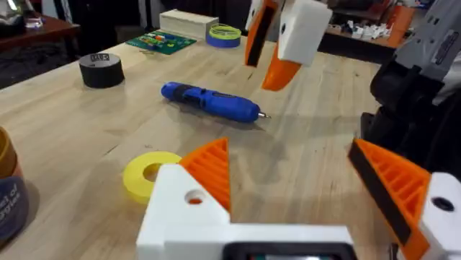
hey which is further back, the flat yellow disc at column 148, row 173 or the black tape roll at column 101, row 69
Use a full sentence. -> Between the black tape roll at column 101, row 69 and the flat yellow disc at column 148, row 173, the one that lies farther from the camera is the black tape roll.
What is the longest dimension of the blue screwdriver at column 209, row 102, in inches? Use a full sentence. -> From one end to the other, the blue screwdriver at column 209, row 102 is roughly 8.6in.
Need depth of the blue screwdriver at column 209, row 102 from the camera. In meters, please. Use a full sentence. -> Looking through the camera, the blue screwdriver at column 209, row 102 is about 0.500m away.
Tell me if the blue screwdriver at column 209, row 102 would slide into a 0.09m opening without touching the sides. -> yes
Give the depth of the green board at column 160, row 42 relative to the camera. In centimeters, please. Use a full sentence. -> The distance between the lens and the green board at column 160, row 42 is 82.6cm.
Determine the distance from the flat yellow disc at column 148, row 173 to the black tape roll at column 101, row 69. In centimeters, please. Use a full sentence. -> The Euclidean distance from the flat yellow disc at column 148, row 173 to the black tape roll at column 101, row 69 measures 29.9cm.
